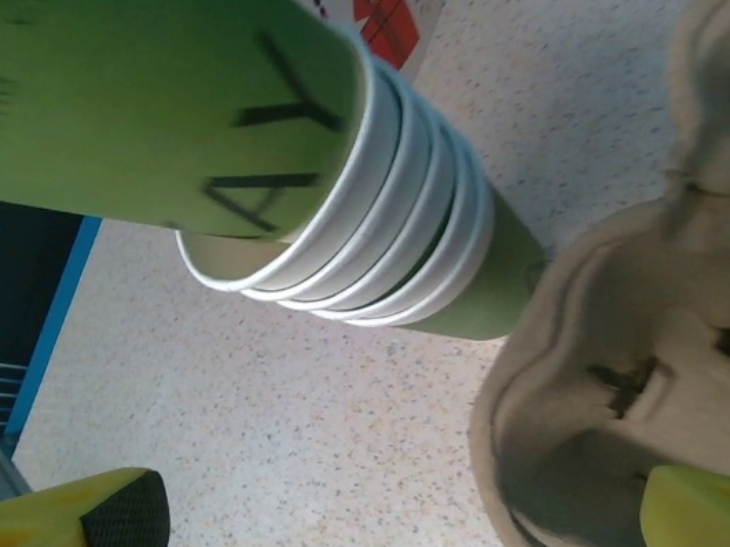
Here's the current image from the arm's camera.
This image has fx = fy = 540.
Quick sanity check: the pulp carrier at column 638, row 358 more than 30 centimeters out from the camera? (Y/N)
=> N
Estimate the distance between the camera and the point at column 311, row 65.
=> In camera coordinates, the point at column 311, row 65 has a depth of 12.9 centimeters.
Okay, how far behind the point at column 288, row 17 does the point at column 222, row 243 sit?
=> From the viewpoint, the point at column 222, row 243 is farther than the point at column 288, row 17 by approximately 5.0 centimeters.
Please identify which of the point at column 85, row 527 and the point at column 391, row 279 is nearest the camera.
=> The point at column 85, row 527 and the point at column 391, row 279 differ in depth, and the closer of them is the point at column 85, row 527.
